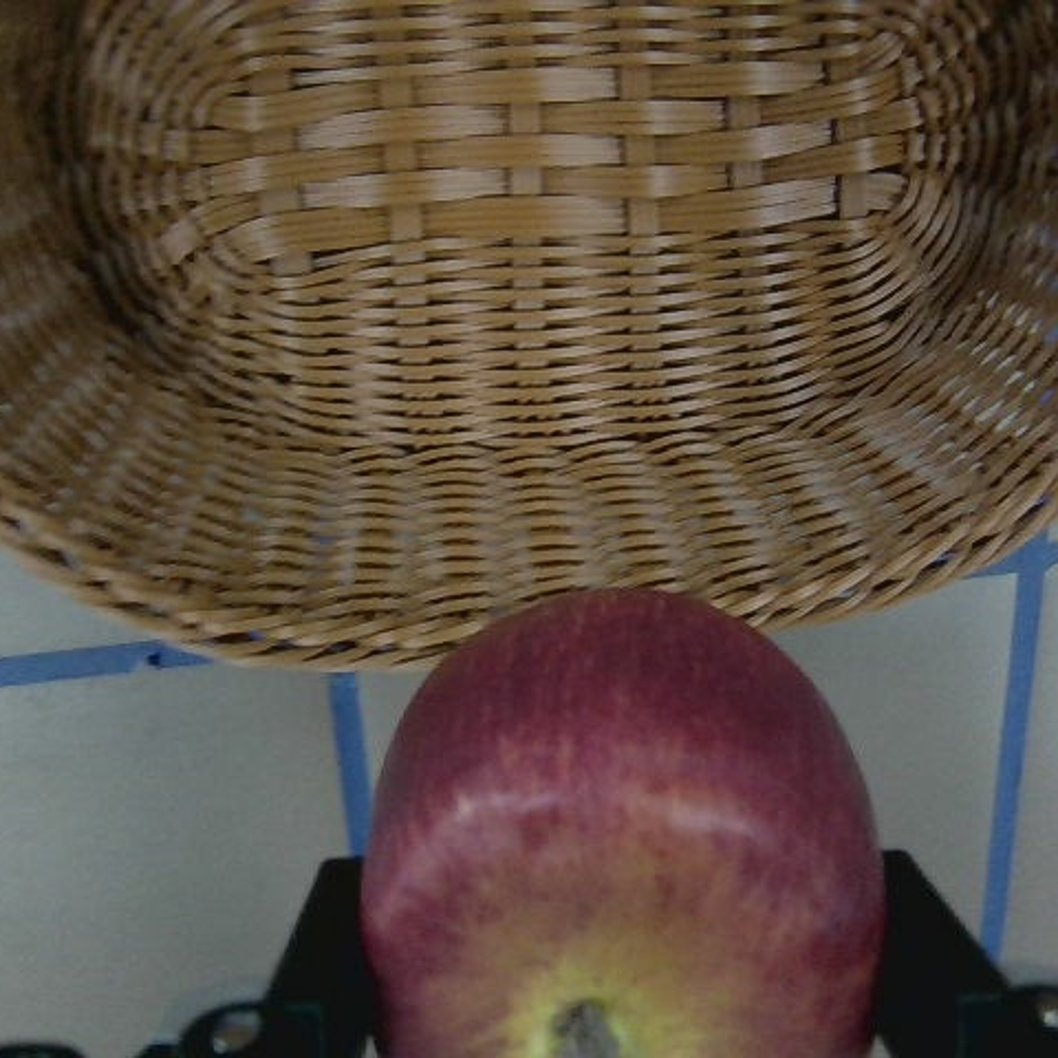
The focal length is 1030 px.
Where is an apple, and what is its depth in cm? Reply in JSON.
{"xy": [627, 860], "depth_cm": 11.7}
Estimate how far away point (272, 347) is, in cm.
29.1
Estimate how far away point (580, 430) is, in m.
0.32
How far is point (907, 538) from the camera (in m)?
0.29
